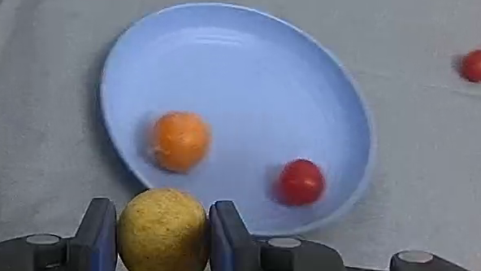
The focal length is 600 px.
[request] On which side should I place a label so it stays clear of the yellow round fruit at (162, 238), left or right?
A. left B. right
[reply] B. right
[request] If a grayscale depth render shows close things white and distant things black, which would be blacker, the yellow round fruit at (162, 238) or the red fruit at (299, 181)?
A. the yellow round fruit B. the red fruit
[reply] B. the red fruit
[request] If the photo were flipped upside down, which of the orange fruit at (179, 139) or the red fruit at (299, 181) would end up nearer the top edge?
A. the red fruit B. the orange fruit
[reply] A. the red fruit
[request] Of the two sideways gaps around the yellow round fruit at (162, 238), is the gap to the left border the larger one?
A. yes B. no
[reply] B. no
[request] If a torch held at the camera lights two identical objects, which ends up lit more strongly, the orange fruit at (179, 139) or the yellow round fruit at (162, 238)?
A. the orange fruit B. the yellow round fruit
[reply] B. the yellow round fruit
